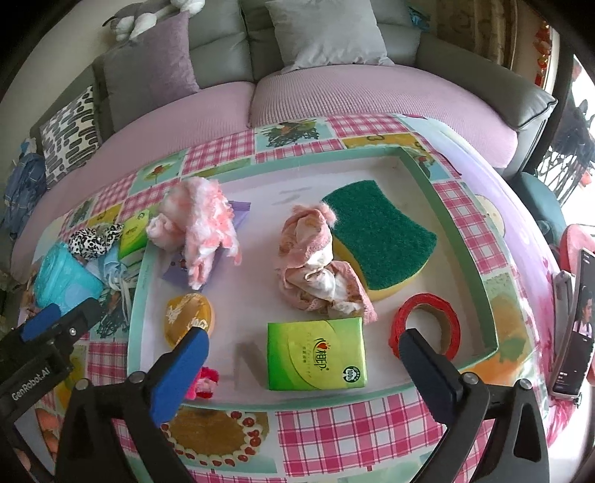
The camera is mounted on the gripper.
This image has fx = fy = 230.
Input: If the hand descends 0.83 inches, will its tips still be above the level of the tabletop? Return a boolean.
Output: True
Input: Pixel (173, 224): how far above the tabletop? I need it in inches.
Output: 1.7
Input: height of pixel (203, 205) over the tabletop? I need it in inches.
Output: 2.9
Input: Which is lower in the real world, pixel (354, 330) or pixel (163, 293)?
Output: pixel (163, 293)
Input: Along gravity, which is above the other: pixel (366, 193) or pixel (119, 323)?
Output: pixel (366, 193)
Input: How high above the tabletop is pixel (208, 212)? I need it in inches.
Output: 2.8
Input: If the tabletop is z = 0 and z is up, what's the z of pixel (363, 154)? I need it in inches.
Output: 0.9
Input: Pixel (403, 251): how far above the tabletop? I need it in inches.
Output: 1.3
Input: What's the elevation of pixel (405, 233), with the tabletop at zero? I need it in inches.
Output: 1.3
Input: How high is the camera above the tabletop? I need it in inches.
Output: 6.8
